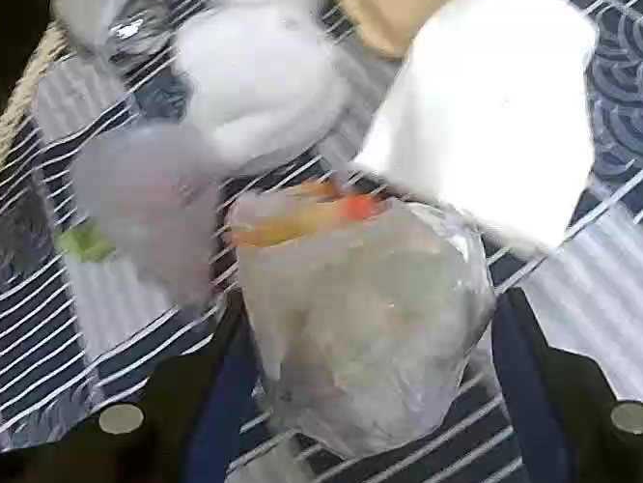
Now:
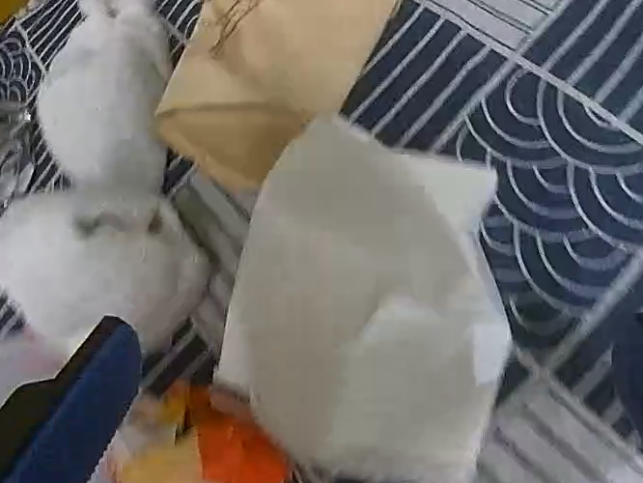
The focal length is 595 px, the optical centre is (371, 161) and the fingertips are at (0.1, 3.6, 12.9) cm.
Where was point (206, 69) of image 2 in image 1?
out of view
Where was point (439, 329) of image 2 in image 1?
[557, 125]
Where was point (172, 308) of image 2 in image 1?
[317, 121]
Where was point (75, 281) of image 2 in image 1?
[263, 64]
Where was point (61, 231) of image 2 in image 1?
[262, 21]
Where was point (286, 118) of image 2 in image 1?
out of view
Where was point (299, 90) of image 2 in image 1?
out of view
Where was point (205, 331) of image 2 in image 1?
[327, 160]
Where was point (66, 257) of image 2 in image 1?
[261, 41]
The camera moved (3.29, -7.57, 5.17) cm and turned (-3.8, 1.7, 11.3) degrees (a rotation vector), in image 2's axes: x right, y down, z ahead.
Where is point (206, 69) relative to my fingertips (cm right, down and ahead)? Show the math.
Match in image 1: out of view, so can't triangulate
Depth by eye ~ 17.2 cm
Right of the camera ~ -4.9 cm
Down from the camera ~ -2.8 cm
Offset = (right, down, depth) - fingertips = (-4.9, -2.8, 17.2) - (0.1, 3.6, 12.9) = (-5.0, -6.4, 4.3) cm
Would the fingertips close on that exact spot? no
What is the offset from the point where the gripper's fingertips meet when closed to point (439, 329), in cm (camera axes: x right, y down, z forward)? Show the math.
Match in image 1: (557, 125)
Lens distortion: small
Without the rotation = (557, 125) rotated by (3.8, -1.7, -11.3) degrees = (525, 52)
Shift in y = 52 - 329 = -277 px
Pixels from centre = 52 - 161 = -109 px
Depth = (focal length * move down - pixels from centre * move ahead) / shift = (595 * (-7.57) - (-109) * 5.17) / (-277) = (-4504.15 - (-563.53)) / (-277) = -3940.62 / (-277) = 14.2 cm
Right of the camera = (x - centre x) * depth / focal length = (439 - 371) * 14.2 / 595 = 1.6 cm
Down from the camera = (y - centre y) * depth / focal length = (329 - 161) * 14.2 / 595 = 4.0 cm
Offset = (right, down, depth) - fingertips = (1.6, 4.0, 14.2) - (0.1, 3.6, 12.9) = (1.5, 0.4, 1.3) cm
Would the fingertips close on that exact spot? maybe
